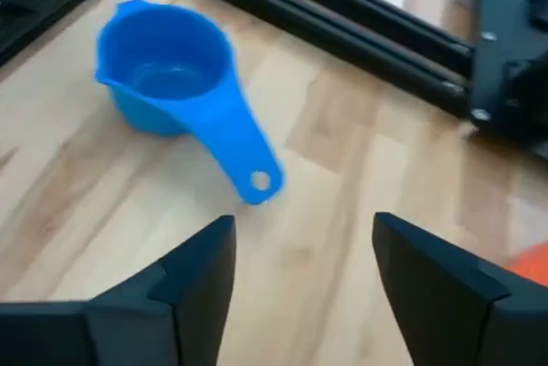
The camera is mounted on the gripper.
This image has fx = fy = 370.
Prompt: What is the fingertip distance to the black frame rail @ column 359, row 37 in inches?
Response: 9.8 inches.

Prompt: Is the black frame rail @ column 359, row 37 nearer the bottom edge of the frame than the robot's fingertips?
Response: No.

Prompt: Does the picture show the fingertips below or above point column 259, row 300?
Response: Above.

